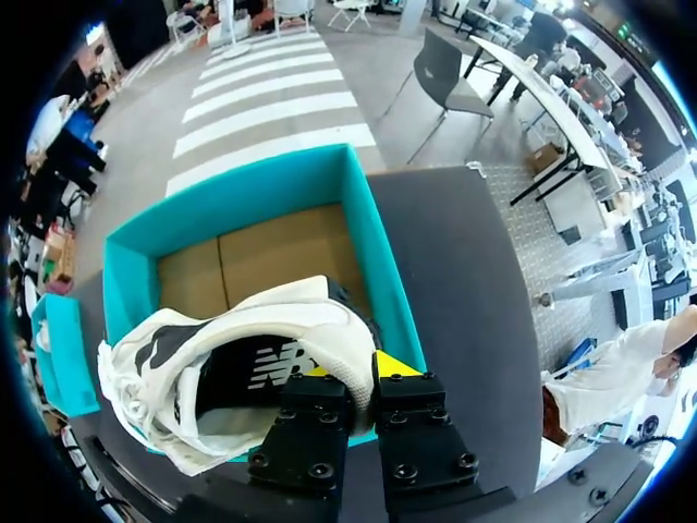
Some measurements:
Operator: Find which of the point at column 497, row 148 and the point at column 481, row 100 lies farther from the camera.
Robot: the point at column 497, row 148
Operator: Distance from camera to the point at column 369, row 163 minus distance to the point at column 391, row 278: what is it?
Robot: 3.6 feet
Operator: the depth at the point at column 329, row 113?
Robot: 4.4 feet
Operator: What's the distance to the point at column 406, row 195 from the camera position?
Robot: 1.3 feet
